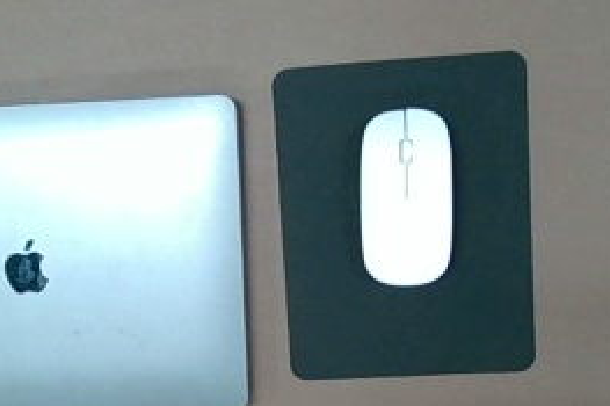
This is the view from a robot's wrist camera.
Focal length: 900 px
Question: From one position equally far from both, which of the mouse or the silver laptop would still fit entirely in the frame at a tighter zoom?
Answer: The mouse

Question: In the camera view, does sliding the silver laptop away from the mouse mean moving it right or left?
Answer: Left

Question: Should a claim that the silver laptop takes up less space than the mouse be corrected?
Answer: Yes

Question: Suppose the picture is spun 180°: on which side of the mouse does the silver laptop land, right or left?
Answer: Right

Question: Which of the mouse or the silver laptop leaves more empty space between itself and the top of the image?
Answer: The silver laptop

